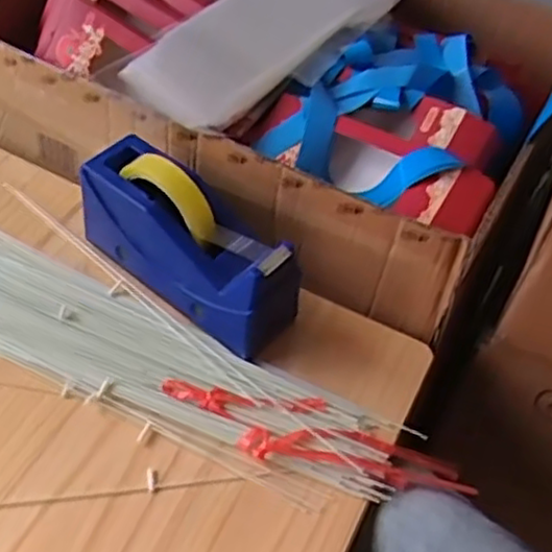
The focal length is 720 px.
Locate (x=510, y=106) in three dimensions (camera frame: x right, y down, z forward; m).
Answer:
(0.241, -0.177, 0.775)

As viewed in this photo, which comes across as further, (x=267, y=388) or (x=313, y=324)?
(x=313, y=324)

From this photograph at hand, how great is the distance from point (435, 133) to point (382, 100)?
0.057 meters

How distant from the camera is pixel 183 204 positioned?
57.0 centimetres

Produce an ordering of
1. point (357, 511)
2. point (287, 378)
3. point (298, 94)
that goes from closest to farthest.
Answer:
point (357, 511) → point (287, 378) → point (298, 94)

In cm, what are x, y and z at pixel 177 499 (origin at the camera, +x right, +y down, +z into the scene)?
(-7.2, 16.2, 52.3)

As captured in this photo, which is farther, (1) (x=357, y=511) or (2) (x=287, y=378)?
(2) (x=287, y=378)

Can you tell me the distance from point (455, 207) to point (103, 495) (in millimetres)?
385

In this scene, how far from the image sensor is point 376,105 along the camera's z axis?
688mm

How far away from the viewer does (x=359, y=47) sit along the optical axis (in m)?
0.721

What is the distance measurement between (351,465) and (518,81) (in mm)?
464

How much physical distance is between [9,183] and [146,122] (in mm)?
177

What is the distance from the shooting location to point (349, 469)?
541 mm

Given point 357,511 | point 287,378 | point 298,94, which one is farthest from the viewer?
point 298,94

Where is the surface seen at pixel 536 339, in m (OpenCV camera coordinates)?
(0.206, 0.050, 0.609)

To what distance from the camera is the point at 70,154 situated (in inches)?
29.09

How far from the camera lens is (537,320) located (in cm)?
59.7

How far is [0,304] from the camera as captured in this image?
599 mm

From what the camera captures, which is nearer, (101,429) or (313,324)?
(101,429)

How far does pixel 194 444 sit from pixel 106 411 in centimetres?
7.2

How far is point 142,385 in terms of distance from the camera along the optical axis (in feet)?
1.867

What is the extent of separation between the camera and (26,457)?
0.527 metres

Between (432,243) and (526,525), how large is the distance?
0.385 meters
